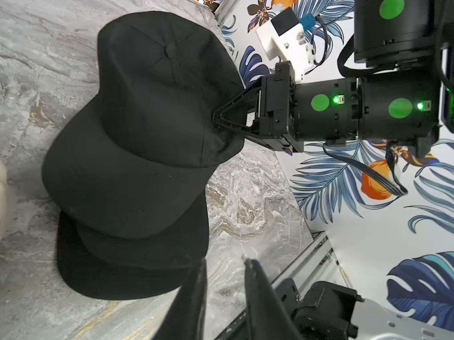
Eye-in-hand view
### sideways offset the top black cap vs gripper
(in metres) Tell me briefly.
0.088 metres to the left, more or less.

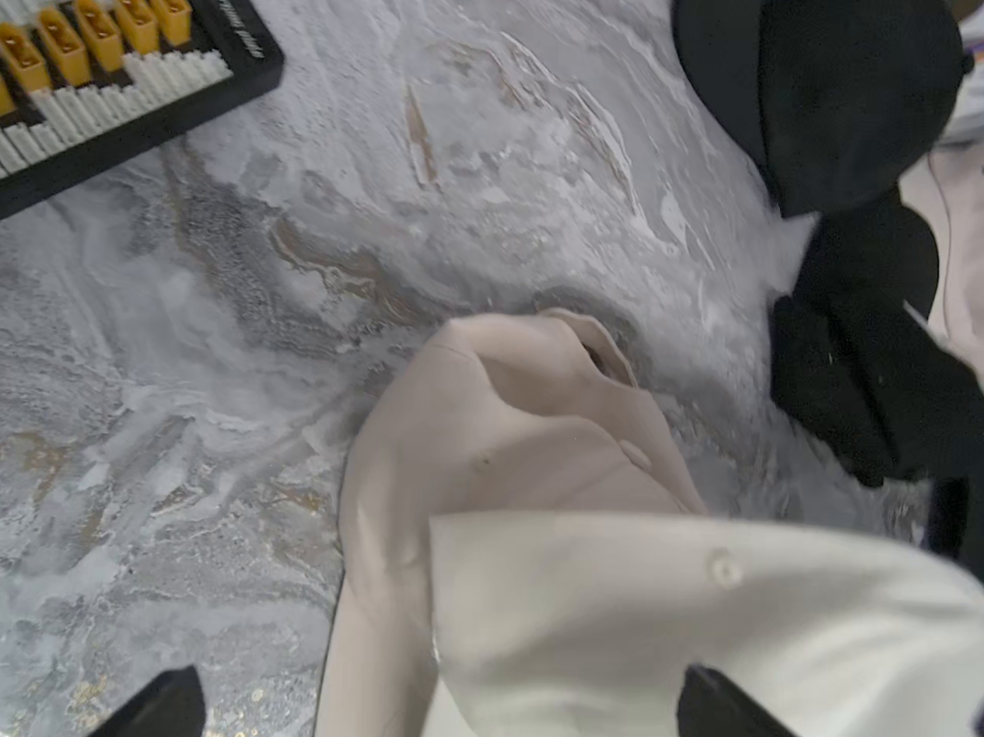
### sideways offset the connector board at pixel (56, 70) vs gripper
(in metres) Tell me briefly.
0.140 metres to the left, more or less.

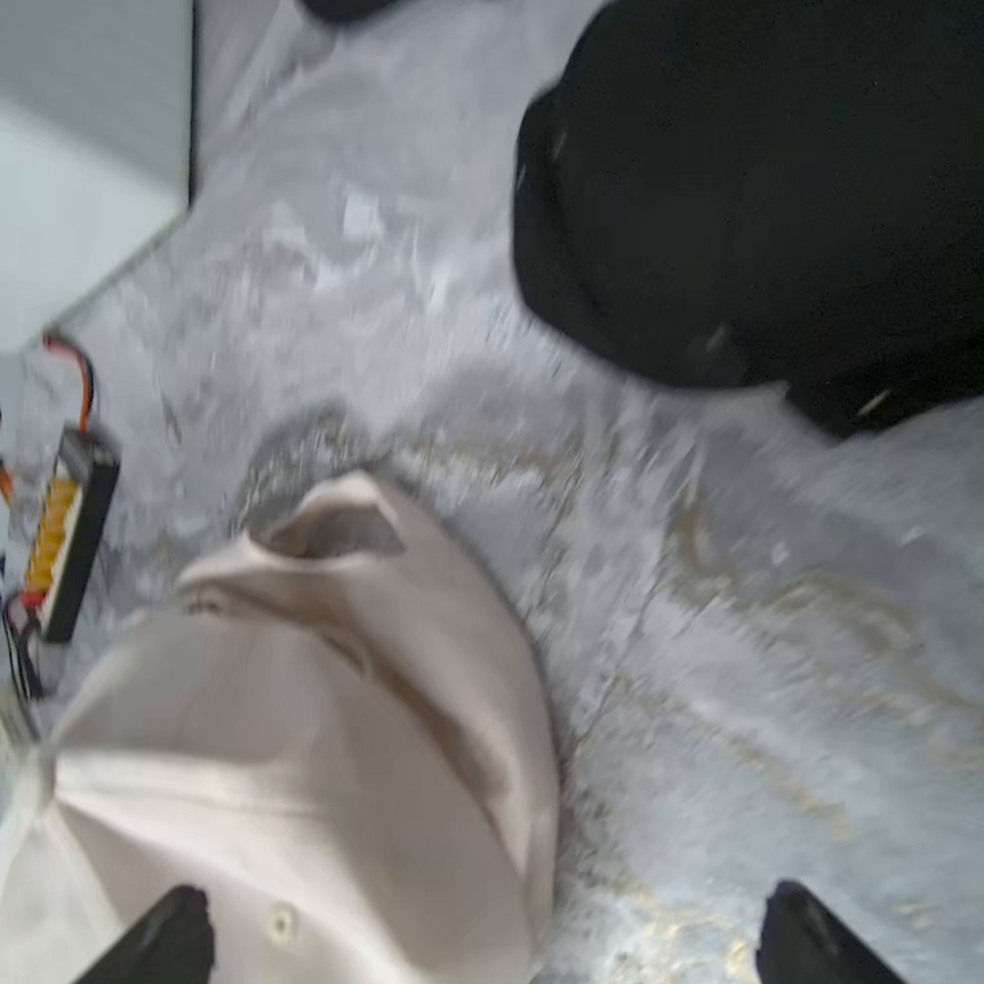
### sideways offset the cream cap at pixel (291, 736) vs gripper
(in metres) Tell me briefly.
0.059 metres to the left, more or less.

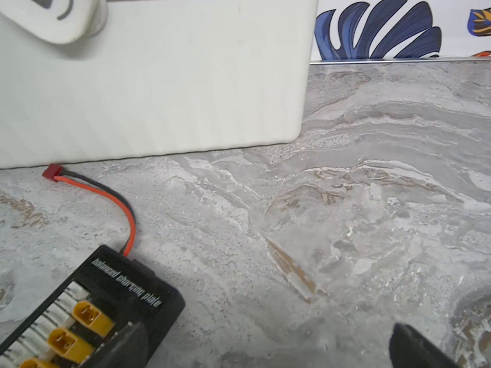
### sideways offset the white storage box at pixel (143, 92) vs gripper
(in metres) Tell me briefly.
0.095 metres to the left, more or less.

